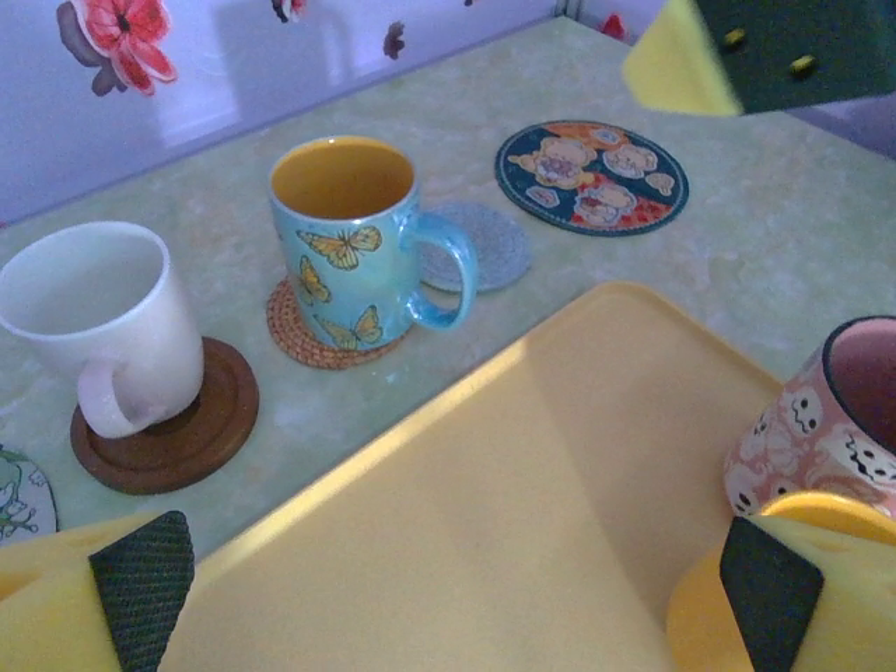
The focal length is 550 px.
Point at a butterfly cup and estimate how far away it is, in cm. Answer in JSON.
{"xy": [350, 223], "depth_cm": 28.7}
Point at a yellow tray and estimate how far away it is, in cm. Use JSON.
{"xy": [518, 531], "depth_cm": 30.6}
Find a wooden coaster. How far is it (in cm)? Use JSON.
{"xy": [157, 461], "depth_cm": 31.8}
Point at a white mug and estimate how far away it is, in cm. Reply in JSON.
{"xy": [91, 293], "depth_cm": 30.7}
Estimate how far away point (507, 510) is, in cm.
31.3
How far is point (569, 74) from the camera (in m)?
0.653
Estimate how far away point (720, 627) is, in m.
0.215
